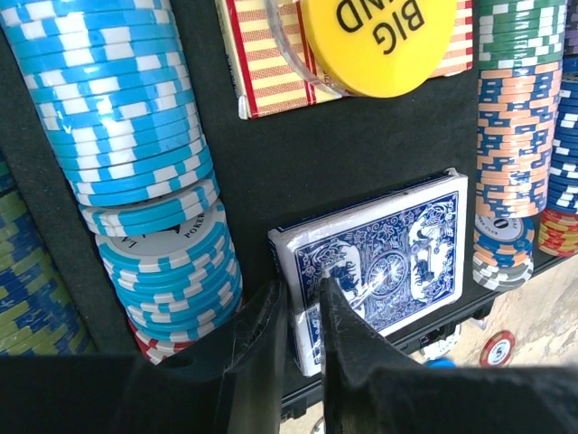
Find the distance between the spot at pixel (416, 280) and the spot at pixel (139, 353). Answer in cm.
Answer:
around 11.4 centimetres
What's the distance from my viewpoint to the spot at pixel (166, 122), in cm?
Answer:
around 10.4 centimetres
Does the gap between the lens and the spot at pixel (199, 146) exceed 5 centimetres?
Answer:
yep
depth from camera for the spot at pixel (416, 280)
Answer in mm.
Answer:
around 168 millimetres
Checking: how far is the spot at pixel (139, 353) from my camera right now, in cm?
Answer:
around 13.8 centimetres
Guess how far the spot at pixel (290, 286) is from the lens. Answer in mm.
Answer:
around 141 millimetres
